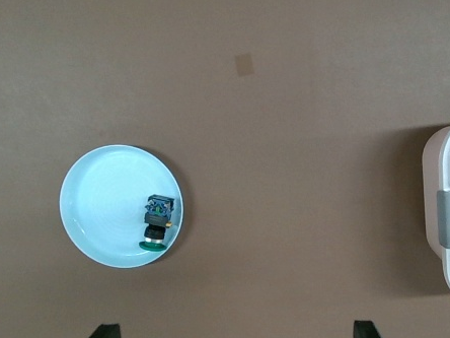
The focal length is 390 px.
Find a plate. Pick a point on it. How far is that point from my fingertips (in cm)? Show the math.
Where the fingertips would meet: pixel (240, 329), depth ≈ 16.4 cm
Plate: pixel (99, 202), depth ≈ 59.3 cm
Forward = object depth - fingertip depth = 59.3 - 16.4 = 42.9 cm
Right of the fingertips ≈ -23.9 cm
Down from the fingertips ≈ -3.0 cm
Straight-line distance = √(forward² + right² + down²) = √(42.9² + (-23.9)² + (-3.0)²) = 49.2 cm
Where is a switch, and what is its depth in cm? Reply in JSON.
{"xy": [158, 225], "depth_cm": 57.4}
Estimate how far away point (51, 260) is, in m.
0.611
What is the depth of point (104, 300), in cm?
61.6
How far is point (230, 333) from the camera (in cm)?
61.6
